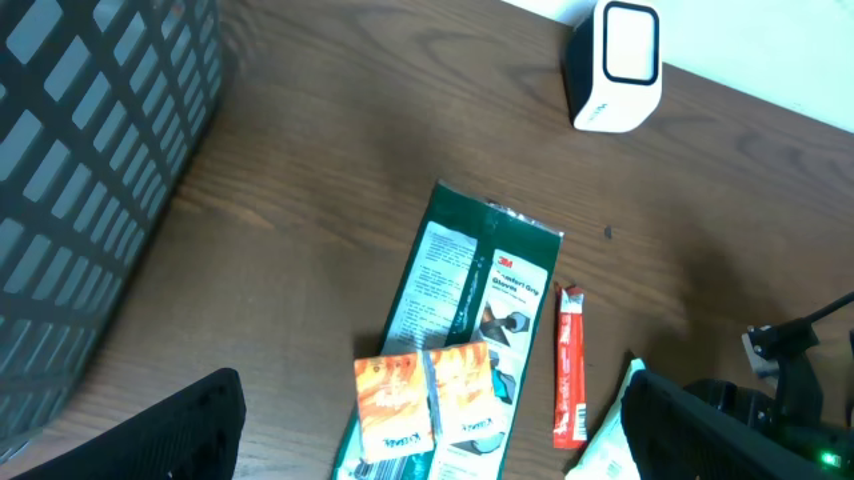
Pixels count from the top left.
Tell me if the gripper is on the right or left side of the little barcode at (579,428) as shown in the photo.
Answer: Left.
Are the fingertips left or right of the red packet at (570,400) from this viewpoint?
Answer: Left.
